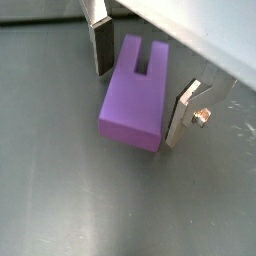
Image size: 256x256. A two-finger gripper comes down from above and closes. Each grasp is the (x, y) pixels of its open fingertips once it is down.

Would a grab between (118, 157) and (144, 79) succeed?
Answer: No

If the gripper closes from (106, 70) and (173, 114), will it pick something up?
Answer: Yes

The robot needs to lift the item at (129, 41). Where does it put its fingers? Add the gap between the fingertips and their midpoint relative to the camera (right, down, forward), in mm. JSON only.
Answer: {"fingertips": [[103, 82], [173, 100]], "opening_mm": 74, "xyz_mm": [13, -30, 164]}

